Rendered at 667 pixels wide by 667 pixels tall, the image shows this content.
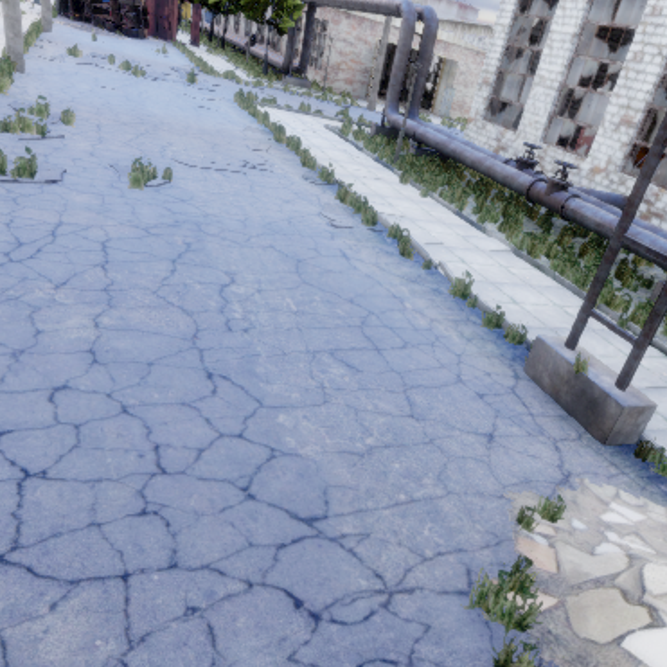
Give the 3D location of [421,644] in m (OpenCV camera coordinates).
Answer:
(0.62, 2.18, 3.78)

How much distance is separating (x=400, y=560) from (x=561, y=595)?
1.34 m

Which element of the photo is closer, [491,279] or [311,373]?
[311,373]

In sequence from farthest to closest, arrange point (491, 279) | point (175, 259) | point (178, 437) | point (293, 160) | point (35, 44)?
point (35, 44) → point (293, 160) → point (491, 279) → point (175, 259) → point (178, 437)

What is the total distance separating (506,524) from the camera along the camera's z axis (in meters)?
5.06

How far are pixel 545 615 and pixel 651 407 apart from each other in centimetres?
351

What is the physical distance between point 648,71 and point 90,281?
60.1ft

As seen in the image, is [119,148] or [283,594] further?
[119,148]

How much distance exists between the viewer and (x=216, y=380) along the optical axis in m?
6.38

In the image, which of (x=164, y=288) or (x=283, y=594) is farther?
(x=164, y=288)

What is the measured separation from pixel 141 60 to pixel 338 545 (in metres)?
34.9

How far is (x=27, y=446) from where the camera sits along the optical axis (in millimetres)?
4943

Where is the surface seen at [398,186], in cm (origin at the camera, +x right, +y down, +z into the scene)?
(209, -446, 1827)

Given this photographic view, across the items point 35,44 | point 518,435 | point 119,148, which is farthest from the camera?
point 35,44

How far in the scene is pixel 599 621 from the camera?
3995 millimetres

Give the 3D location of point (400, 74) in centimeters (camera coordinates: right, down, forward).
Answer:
(291, -1062, 2507)

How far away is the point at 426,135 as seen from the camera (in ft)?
73.3

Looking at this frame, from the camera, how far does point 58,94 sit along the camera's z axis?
19.4 meters

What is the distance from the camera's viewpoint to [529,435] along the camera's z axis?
6522 mm

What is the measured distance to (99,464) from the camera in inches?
193

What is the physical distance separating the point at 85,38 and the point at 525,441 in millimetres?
39476

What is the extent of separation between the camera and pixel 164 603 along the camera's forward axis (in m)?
3.79

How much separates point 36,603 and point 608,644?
389cm
